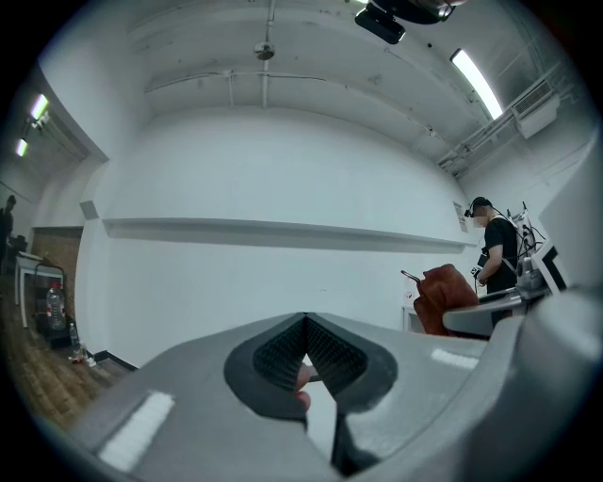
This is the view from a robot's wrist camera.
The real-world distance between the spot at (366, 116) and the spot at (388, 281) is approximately 2.014 metres.
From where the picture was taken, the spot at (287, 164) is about 1.097 metres away.
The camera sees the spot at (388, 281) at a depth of 1.188 metres.
